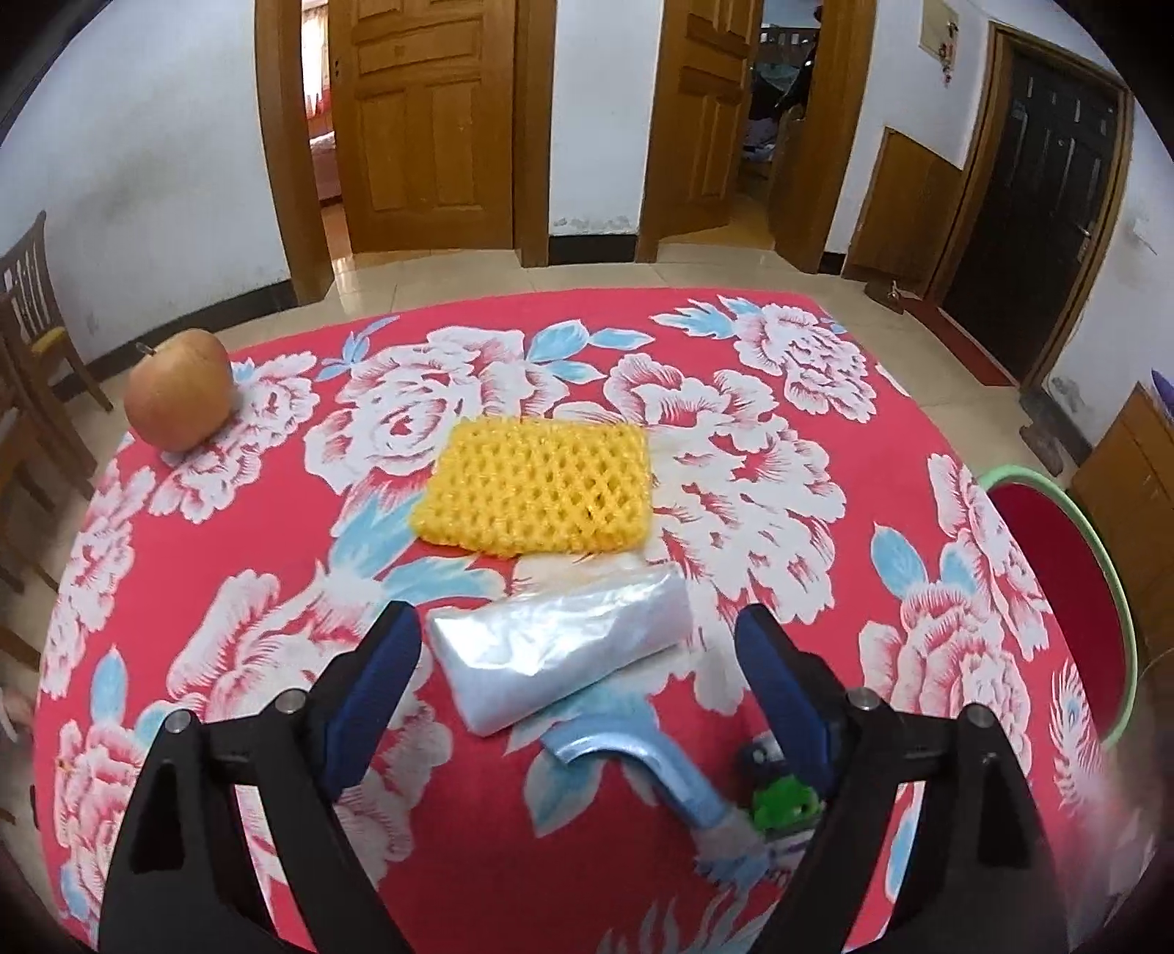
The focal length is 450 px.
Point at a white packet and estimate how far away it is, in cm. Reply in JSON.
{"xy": [511, 657], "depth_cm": 11.1}
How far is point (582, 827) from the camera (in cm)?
10.1
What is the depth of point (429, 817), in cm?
9.8
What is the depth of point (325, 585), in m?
0.144
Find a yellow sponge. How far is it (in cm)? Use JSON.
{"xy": [532, 485], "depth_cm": 15.8}
